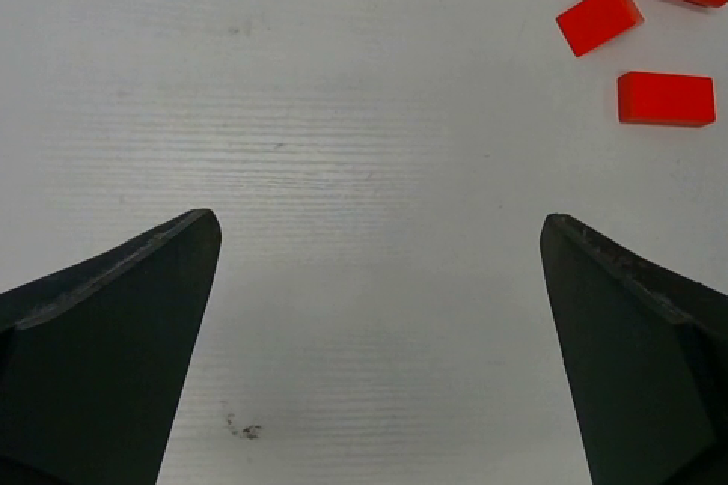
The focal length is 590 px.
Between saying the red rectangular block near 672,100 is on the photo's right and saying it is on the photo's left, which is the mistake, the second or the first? the second
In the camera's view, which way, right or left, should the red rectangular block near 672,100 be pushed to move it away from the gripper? right
